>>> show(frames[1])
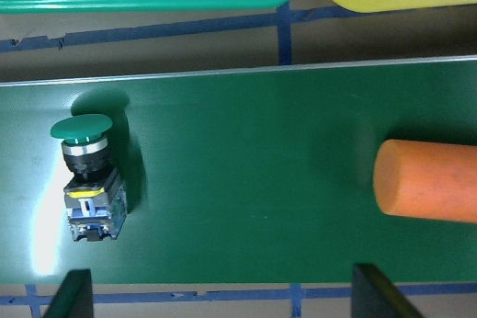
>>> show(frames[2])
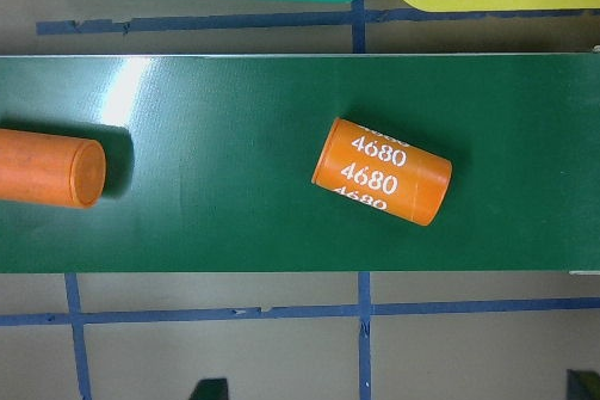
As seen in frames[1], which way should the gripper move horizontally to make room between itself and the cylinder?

left

